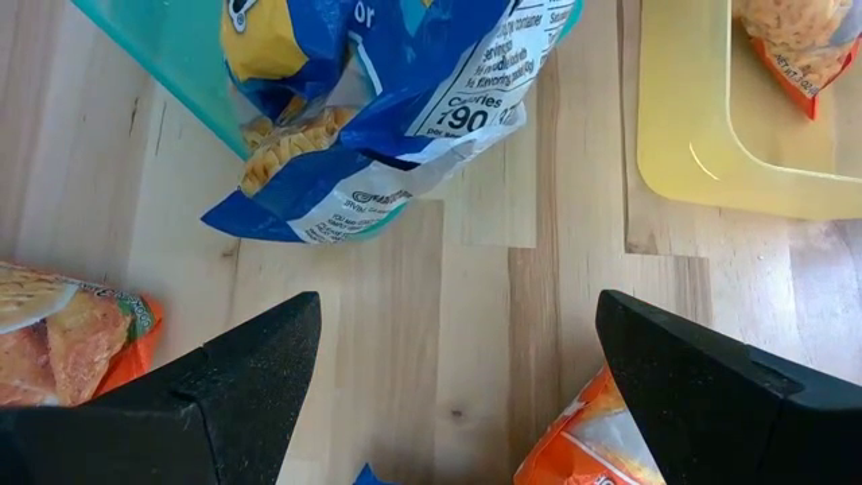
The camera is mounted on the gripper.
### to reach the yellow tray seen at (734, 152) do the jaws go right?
yes

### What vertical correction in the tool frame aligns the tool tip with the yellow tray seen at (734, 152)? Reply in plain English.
The gripper's vertical error to the yellow tray seen at (734, 152), expressed in its own frame, is 3.2 cm up.

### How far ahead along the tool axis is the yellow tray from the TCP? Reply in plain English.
Along the tool axis, the yellow tray sits beyond the tool tip by 5.6 cm.

